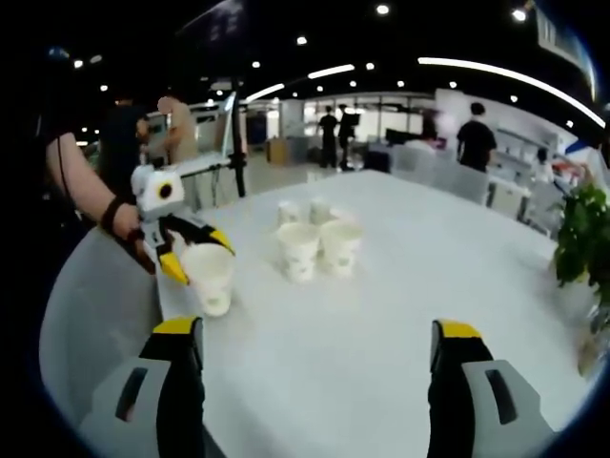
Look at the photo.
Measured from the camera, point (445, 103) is 3.3 metres away.
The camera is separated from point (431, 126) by 2.3 metres.
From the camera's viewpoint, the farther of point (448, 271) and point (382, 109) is point (382, 109).
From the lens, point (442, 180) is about 1.0 metres away.
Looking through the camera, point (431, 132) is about 2.3 metres away.
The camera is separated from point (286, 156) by 5.0 metres.
